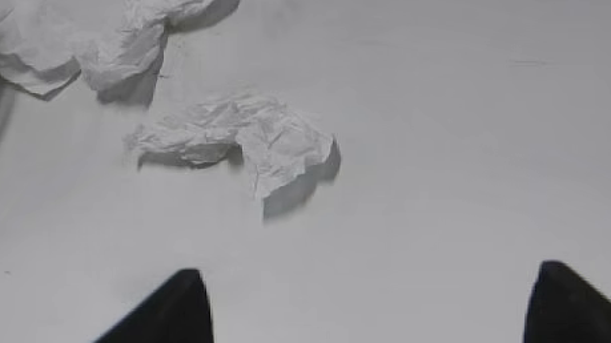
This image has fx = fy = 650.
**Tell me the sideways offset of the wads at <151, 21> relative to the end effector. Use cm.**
15cm to the left

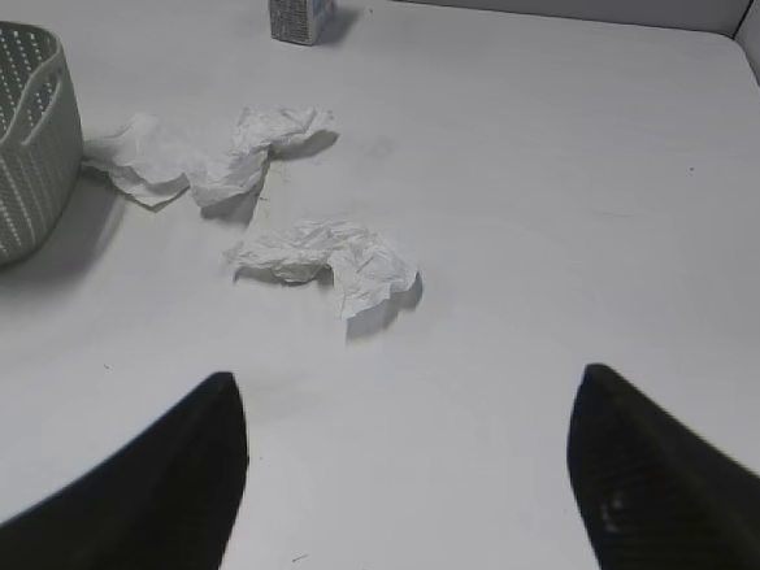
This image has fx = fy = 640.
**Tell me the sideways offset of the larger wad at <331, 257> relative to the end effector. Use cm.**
5cm to the left

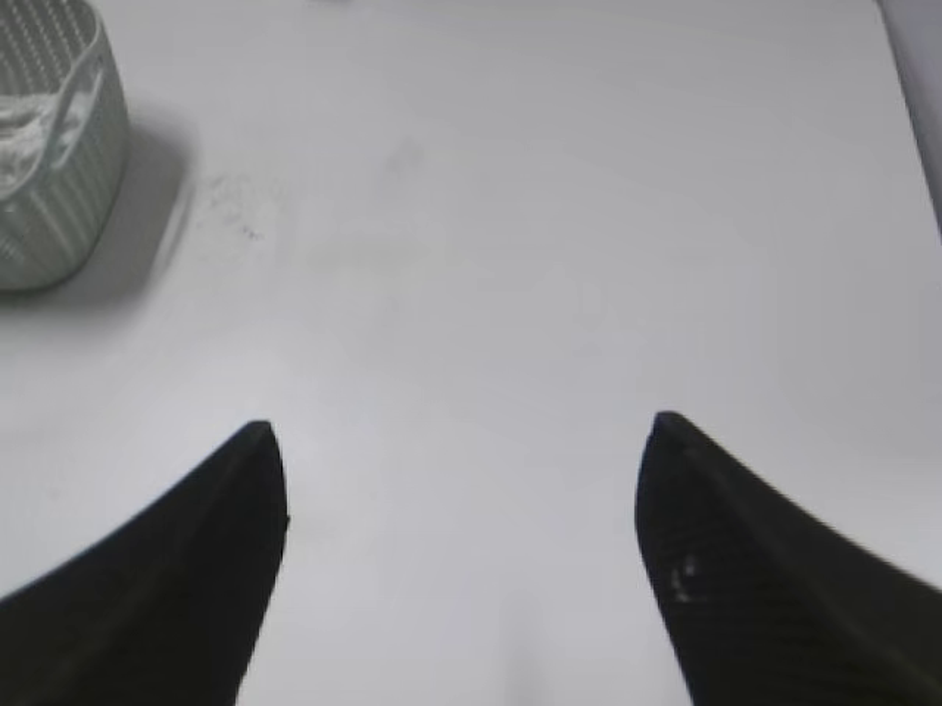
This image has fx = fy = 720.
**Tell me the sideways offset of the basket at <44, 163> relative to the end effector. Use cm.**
18cm to the left

